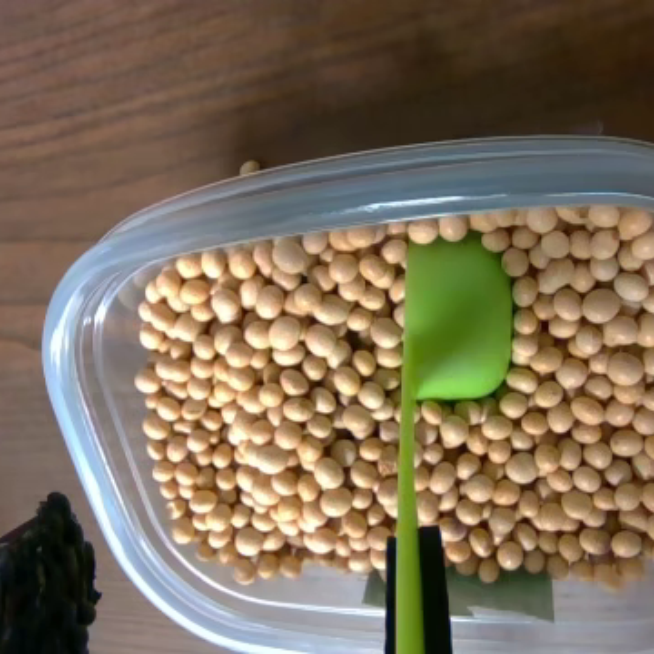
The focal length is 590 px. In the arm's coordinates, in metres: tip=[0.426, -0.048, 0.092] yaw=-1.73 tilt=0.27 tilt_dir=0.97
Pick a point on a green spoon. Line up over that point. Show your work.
Green spoon: pixel (456, 356)
Going straight down, the gripper lands at: (412, 404)
Gap right in the picture ~ 0.011 m
Gap up in the picture ~ 0.015 m
Picture right, in the arm's axes = (cos(yaw), sin(yaw)) = (cos(-1.73), sin(-1.73)) = (-0.159, -0.987)
Picture up, in the arm's axes = (-sin(yaw), cos(yaw)) = (0.987, -0.159)
Move = gap right * picture right + gap up * picture up = 0.011 * (-0.159, -0.987) + 0.015 * (0.987, -0.159) = (0.013, -0.013) m
Target = tip + move = (0.426, -0.048) + (0.013, -0.013) = (0.439, -0.061) m
Length of the move = sqrt(0.013**2 + (-0.013)**2) = 0.018 m
Lined up already (within 0.02 m)? 0.018 < 0.02, so yes
